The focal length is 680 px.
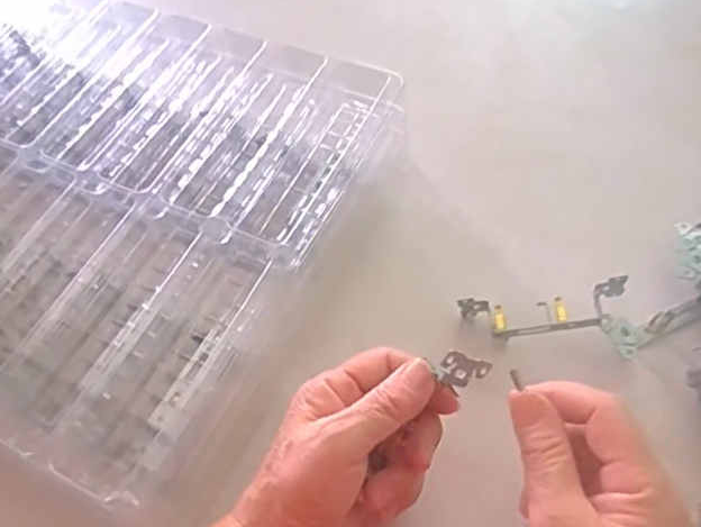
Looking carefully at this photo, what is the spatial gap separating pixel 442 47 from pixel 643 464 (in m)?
0.42

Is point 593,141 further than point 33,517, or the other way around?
point 593,141

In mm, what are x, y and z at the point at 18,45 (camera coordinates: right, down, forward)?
(-286, -188, 576)

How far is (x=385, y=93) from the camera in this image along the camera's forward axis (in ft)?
1.56

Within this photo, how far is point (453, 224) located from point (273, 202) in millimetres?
144

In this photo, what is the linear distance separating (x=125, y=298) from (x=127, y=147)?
131 millimetres

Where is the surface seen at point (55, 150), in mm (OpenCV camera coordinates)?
(-223, -86, 509)

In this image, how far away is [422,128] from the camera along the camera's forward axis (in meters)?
0.57

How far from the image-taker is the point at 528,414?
33.7 cm

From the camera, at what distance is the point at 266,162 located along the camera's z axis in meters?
0.49

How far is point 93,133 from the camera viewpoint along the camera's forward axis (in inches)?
20.56

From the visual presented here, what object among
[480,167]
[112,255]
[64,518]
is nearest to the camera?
[64,518]

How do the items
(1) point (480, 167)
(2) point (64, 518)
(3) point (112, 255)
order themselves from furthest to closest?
(1) point (480, 167) > (3) point (112, 255) > (2) point (64, 518)

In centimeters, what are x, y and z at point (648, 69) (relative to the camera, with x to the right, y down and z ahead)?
(26.2, -17.1, 59.3)

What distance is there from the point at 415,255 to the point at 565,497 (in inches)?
9.11

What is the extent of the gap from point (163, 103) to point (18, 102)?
0.12 meters

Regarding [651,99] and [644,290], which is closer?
[644,290]

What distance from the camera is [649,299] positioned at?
18.56 inches

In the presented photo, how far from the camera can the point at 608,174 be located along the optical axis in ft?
1.78

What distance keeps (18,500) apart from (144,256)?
0.548 ft

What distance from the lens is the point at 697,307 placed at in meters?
0.46

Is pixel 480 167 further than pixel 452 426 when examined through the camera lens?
Yes

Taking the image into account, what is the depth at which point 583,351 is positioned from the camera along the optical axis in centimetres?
44.8
